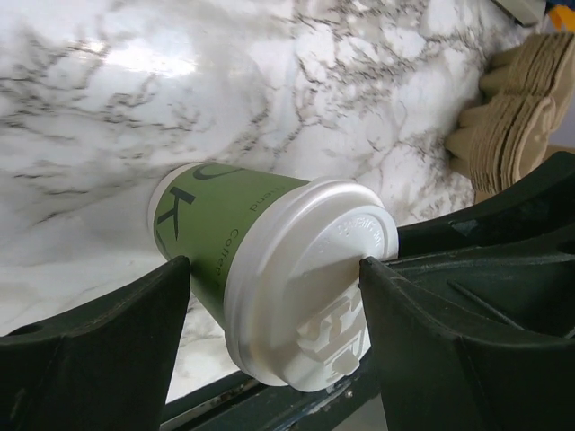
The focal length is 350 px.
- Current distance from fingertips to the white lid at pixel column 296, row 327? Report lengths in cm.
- 3.3 centimeters
